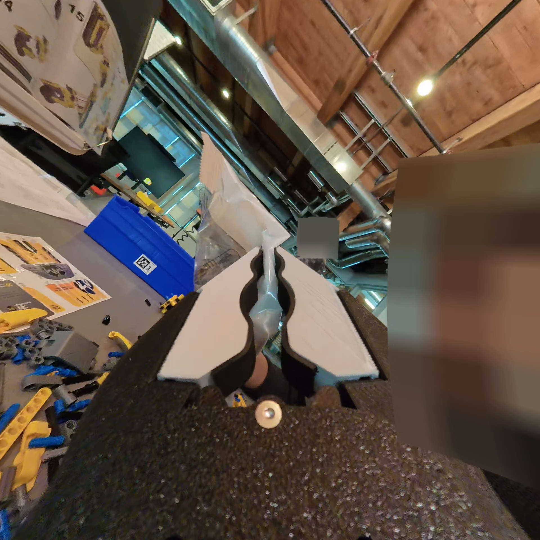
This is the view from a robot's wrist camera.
**How far away from the viewer does the point at (x=346, y=107) sit, in meters?**
It's 2.97 m away.

**Estimate how far from the lens the point at (x=353, y=274) is. Use meters.**
Roughly 4.79 m from the viewpoint.

**Tell me whether the point at (x=219, y=456) is closer to the camera than the point at (x=127, y=77). True or false?**
true

**Depth of the point at (x=186, y=54) from the viewer, in meters?**
4.26 m from the camera.

